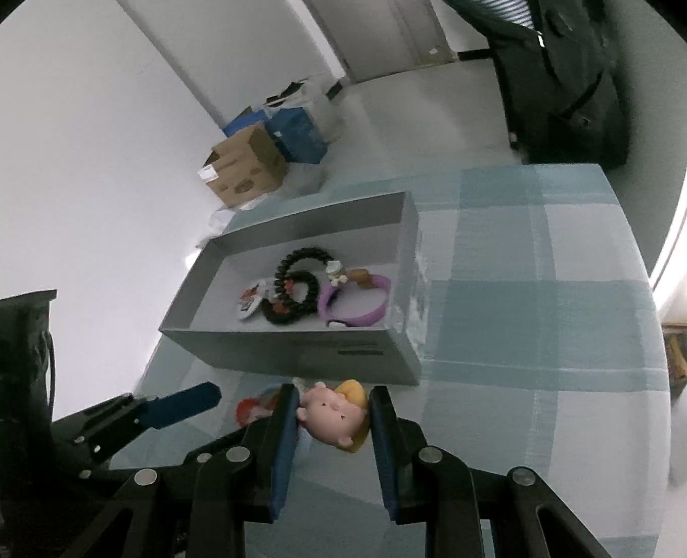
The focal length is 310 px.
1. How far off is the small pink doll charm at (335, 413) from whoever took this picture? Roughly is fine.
4 inches
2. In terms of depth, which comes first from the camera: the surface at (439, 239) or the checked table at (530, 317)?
The checked table at (530, 317)
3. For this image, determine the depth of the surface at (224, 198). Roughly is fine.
45 inches
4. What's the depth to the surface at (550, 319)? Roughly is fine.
6 inches
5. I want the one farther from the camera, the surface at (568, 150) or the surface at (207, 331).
The surface at (568, 150)
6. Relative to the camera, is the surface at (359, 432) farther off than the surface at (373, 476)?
No
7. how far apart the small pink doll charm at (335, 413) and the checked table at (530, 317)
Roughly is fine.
5 inches
